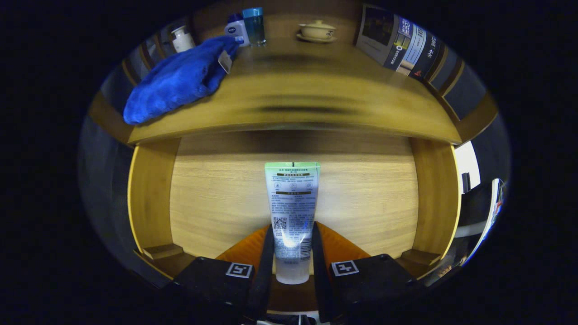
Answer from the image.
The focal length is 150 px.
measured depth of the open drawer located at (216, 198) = 22.5 cm
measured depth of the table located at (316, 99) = 14.6 cm
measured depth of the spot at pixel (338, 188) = 22.7 cm
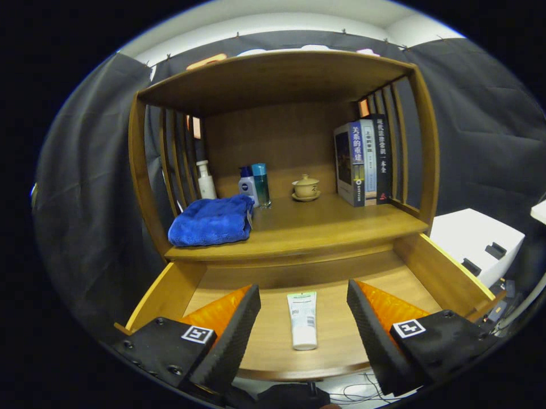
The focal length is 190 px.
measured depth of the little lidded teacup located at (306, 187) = 55.9 cm
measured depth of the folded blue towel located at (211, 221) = 36.9 cm
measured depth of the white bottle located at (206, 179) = 55.7 cm
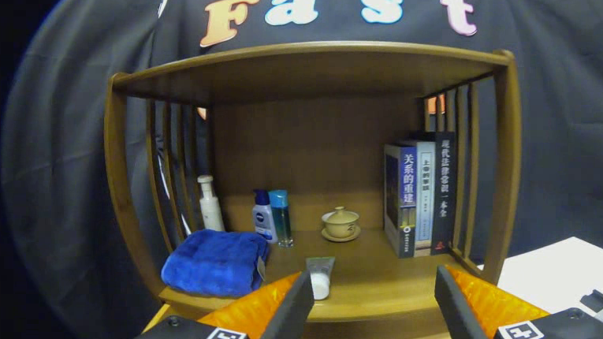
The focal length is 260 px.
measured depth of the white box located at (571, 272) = 36.5 cm
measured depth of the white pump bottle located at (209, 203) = 60.3 cm
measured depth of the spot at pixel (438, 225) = 45.2 cm
